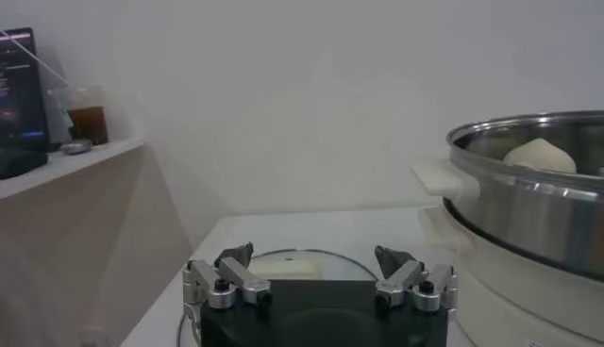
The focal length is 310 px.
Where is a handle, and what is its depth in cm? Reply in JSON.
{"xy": [445, 181], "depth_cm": 29.3}
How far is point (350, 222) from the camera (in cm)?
65.2
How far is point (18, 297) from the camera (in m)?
0.920
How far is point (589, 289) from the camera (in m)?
0.218
